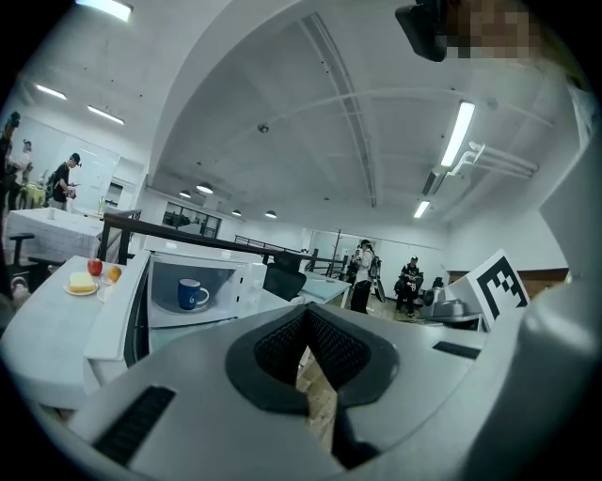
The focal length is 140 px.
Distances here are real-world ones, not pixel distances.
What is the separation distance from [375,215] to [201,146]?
597.5 centimetres

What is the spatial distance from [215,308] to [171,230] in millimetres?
810

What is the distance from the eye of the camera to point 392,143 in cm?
220.9

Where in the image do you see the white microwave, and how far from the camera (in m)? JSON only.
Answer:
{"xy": [235, 282], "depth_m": 0.508}

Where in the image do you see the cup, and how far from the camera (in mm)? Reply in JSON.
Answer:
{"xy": [192, 294], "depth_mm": 382}

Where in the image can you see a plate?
[87,293]

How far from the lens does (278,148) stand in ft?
10.106

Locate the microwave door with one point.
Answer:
(138, 315)

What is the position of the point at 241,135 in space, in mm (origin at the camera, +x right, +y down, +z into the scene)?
(-1387, -2318, 2651)

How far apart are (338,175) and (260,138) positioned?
2290mm

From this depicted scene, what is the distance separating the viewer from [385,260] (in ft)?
15.045

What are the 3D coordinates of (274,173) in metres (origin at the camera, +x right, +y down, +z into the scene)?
(-0.890, -2.023, 4.146)

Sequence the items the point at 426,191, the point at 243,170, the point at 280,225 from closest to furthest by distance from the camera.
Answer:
the point at 426,191, the point at 243,170, the point at 280,225

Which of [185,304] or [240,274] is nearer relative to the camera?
[185,304]

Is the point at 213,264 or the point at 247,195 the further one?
the point at 247,195

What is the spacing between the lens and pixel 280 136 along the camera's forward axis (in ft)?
8.845

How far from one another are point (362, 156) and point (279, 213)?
3546 millimetres

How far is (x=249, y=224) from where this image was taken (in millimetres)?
5441

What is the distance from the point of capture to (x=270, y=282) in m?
1.129

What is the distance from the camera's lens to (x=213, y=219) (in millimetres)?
5049

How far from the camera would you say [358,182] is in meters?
3.934
